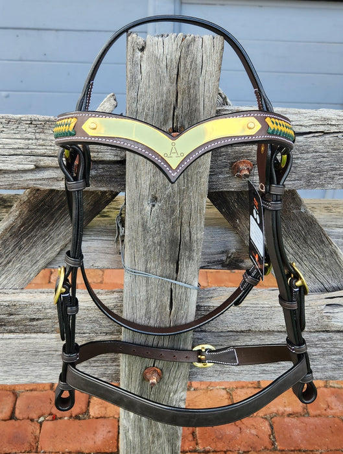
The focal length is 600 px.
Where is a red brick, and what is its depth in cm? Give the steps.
Position in the image: (275, 405)
Opposite edges: (232, 394), (305, 409)
Apparent span = √((305 − 232)² + (409 − 394)²) = 75 px
Physical span ≈ 14.4 cm
Depth = focal length × physical span ÷ apparent span = 600 × 14.4 ÷ 75 = 115.2 cm
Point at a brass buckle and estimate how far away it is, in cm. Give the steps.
Position in the image: (59, 284)
Opposite edges: (56, 303), (63, 266)
Apparent span = √((63 − 56)² + (303 − 266)²) = 38 px
Physical span ≈ 4.1 cm
Depth = focal length × physical span ÷ apparent span = 600 × 4.1 ÷ 38 = 64.7 cm
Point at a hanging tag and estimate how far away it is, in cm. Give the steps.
Position in the image: (255, 230)
Opposite edges: (249, 181), (262, 279)
Apparent span = √((262 − 249)² + (279 − 181)²) = 99 px
Physical span ≈ 11.0 cm
Depth = focal length × physical span ÷ apparent span = 600 × 11.0 ÷ 99 = 66.7 cm
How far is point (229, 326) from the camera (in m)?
0.79
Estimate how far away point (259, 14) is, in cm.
140.3
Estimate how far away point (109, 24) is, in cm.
140.2
